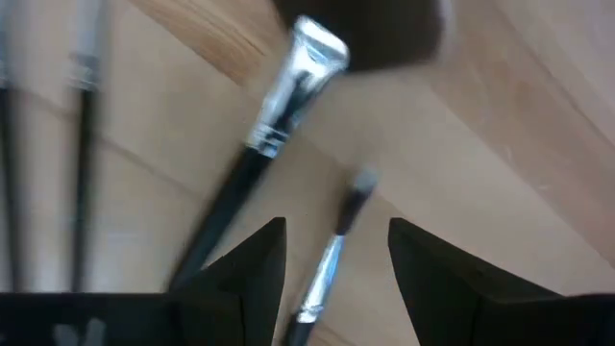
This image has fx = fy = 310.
1. From the end effector's own viewpoint, up or down to point at the thin silver-and-black brush at (331, 252)?
Down.
2. how far forward must the claw go to be level with the thin silver-and-black brush at (331, 252)
Give it in centimetres. Roughly is fine. Say it as you would aloud.
Two centimetres.
